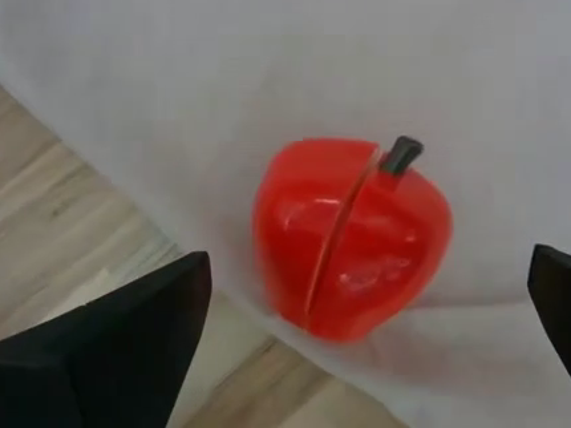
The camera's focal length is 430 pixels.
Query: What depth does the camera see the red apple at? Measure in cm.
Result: 12.0 cm
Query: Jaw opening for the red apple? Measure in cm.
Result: 5.7 cm
